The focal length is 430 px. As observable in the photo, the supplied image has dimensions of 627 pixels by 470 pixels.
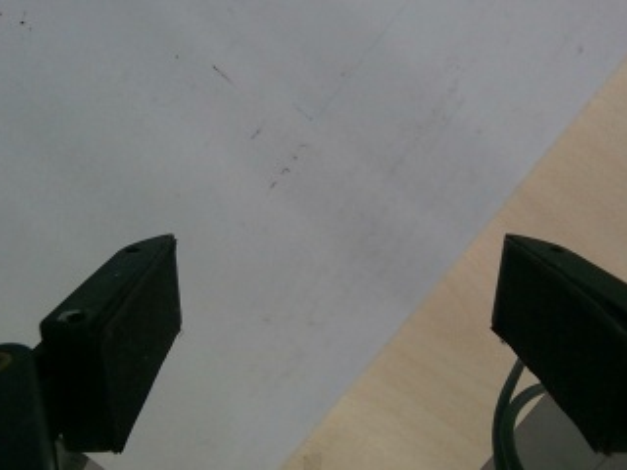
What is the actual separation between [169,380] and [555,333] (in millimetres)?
234

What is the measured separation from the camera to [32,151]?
243mm

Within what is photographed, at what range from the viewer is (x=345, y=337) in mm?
264

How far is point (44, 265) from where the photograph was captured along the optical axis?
249 mm

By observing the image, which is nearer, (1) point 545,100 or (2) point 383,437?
(1) point 545,100

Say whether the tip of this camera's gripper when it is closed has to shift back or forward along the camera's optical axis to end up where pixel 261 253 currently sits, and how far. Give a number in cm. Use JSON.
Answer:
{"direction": "forward", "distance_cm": 14.4}

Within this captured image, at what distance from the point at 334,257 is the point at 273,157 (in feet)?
0.231

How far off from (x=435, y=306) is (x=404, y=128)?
0.390ft

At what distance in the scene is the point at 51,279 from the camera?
25.0cm

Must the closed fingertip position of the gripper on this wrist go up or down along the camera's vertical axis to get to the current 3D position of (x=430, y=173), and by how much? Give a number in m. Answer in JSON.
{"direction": "up", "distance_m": 0.044}

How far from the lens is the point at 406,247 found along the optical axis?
262mm

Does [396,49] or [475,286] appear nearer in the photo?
[396,49]

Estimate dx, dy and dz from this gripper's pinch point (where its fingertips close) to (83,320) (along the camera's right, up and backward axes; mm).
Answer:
(-41, -7, 47)

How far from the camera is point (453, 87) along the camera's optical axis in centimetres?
25.7

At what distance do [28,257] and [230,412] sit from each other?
0.507ft

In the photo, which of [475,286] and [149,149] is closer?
[149,149]

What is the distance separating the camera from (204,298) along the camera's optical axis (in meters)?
0.257

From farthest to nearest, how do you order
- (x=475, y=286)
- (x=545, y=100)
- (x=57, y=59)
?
(x=475, y=286)
(x=545, y=100)
(x=57, y=59)

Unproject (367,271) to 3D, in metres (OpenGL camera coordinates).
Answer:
(0.033, -0.022, -0.262)

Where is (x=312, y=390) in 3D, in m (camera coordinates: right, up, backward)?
(-0.001, -0.097, -0.266)

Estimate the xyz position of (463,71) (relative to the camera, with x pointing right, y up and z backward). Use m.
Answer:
(0.089, 0.098, -0.257)

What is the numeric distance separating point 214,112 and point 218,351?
0.144 metres

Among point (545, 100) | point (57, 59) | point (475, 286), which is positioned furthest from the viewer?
point (475, 286)

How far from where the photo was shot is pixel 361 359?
266 millimetres

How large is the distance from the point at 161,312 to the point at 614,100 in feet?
1.043

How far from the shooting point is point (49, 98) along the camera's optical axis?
242 millimetres

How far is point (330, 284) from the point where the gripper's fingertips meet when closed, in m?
0.151
